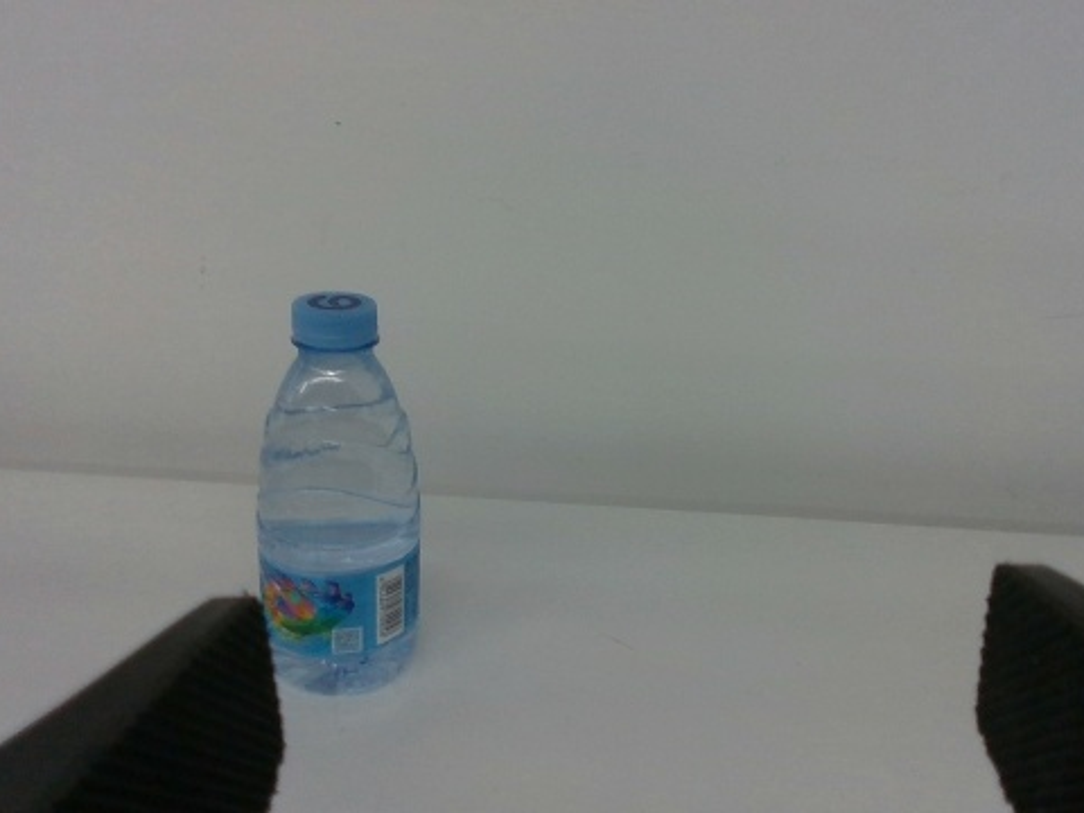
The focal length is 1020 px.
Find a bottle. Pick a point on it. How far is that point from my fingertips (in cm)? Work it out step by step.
Where the fingertips would meet: pixel (640, 686), depth ~ 11.9 cm
Bottle: pixel (339, 470), depth ~ 41.7 cm
Ahead = object depth - fingertip depth = 41.7 - 11.9 = 29.8 cm
Right of the fingertips ~ -10.4 cm
Down from the fingertips ~ -0.8 cm
Distance = sqrt(ahead**2 + right**2 + down**2) = sqrt(29.8**2 + (-10.4)**2 + (-0.8)**2) = 31.6 cm
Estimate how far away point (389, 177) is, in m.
0.613
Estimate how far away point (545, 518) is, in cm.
60.4
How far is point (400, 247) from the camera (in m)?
0.629
